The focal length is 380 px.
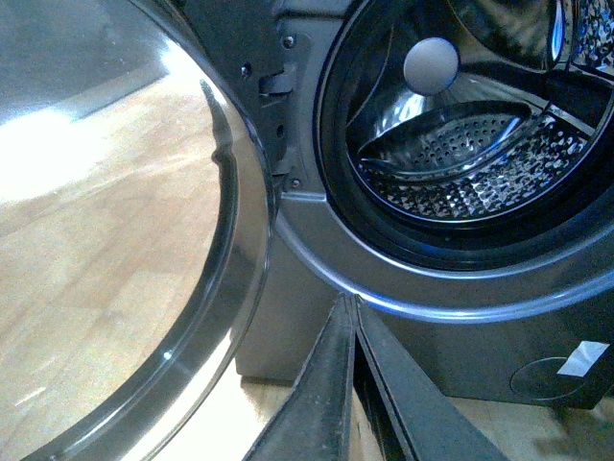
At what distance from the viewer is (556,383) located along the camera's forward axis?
0.56m

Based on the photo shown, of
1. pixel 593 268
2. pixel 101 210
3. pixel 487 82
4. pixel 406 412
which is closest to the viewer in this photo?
pixel 406 412

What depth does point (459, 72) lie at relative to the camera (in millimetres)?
742

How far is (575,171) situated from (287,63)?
368 mm

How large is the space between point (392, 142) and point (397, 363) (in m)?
0.81

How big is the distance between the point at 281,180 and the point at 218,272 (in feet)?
0.44

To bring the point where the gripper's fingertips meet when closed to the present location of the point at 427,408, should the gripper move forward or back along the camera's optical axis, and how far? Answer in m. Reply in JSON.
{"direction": "back", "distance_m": 0.038}

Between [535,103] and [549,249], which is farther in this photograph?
[535,103]

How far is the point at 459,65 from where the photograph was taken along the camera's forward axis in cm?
73.4

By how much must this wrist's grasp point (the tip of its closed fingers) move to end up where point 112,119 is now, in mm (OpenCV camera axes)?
(-112, -80, 98)

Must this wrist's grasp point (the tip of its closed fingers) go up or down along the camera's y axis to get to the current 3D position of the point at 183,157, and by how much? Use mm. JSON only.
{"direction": "up", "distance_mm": 71}

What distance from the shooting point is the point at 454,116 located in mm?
793

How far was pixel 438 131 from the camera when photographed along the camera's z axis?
0.81 metres

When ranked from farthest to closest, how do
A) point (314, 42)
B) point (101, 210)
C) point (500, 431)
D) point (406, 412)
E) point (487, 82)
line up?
point (487, 82) → point (500, 431) → point (314, 42) → point (101, 210) → point (406, 412)

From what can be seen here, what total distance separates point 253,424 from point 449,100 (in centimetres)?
70.4

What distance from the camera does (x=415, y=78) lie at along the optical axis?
29.47 inches

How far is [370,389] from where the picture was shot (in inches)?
2.98

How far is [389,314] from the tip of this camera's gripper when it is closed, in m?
0.43

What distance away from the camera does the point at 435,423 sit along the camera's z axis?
61 millimetres

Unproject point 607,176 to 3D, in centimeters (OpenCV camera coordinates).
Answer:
(33.4, -6.6, 42.1)

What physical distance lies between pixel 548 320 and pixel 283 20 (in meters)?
0.47

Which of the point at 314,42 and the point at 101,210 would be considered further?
the point at 314,42

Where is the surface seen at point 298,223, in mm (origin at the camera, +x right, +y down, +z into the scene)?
(-9, -15, 454)

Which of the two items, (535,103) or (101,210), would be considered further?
(535,103)

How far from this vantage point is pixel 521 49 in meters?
0.70

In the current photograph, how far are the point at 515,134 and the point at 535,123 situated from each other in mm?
41

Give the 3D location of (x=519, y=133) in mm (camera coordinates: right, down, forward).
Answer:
(441, -212, 787)
